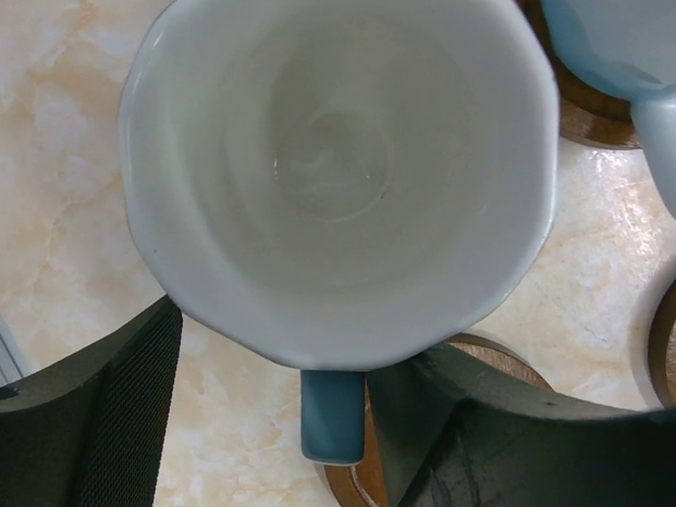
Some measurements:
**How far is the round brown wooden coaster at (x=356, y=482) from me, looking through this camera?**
8.7 inches

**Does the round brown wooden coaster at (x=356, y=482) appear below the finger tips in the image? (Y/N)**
Y

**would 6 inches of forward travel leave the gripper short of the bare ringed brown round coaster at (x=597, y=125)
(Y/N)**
N

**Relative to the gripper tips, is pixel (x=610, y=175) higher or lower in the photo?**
higher

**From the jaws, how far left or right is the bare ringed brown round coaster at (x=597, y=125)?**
4.9 inches right

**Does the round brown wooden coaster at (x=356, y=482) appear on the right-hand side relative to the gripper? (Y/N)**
Y

